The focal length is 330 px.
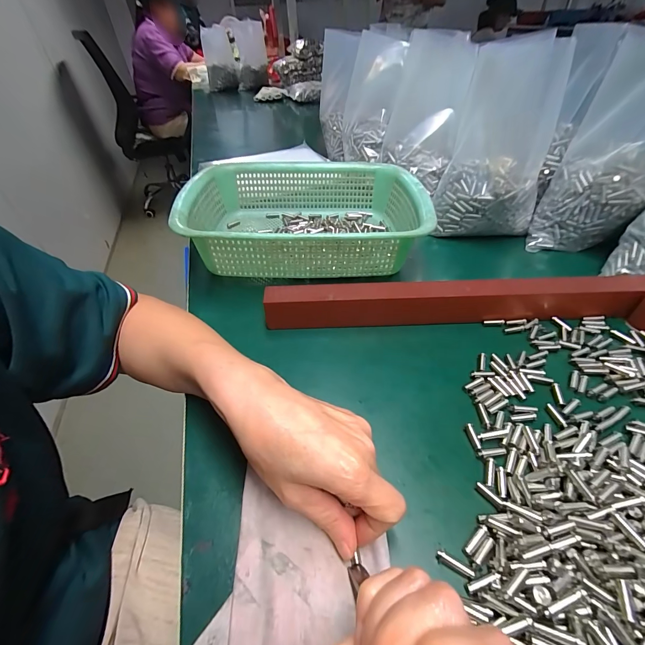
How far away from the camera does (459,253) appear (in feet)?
1.627

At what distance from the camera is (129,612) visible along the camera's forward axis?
0.304 meters

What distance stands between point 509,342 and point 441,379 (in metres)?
0.089

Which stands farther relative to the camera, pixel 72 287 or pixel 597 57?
pixel 597 57

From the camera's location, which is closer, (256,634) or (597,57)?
(256,634)

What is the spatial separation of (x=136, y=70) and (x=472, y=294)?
93.20 inches

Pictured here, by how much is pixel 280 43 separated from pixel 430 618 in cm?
197.8

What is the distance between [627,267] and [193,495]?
0.485 meters

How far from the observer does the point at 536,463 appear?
0.232 m

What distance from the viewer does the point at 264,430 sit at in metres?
0.187

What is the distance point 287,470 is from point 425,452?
0.392ft

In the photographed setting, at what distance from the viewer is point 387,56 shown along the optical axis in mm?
555

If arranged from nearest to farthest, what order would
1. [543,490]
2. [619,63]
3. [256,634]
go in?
[256,634] → [543,490] → [619,63]

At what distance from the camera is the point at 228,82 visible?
140.4 cm

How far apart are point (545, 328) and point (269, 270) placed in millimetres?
300

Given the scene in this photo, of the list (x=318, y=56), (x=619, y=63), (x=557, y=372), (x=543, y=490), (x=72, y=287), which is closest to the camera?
(x=543, y=490)

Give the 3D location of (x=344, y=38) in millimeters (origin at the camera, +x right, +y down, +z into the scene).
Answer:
(41, -534, 614)

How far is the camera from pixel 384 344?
0.330 m

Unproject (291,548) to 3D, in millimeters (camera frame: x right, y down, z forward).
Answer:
(-19, 136, 197)

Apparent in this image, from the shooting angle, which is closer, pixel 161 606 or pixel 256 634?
pixel 256 634

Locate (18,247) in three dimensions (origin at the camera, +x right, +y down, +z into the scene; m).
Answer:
(-0.202, -0.050, 0.218)

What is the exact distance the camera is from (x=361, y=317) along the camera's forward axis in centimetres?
33.9

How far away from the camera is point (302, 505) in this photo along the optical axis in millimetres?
188
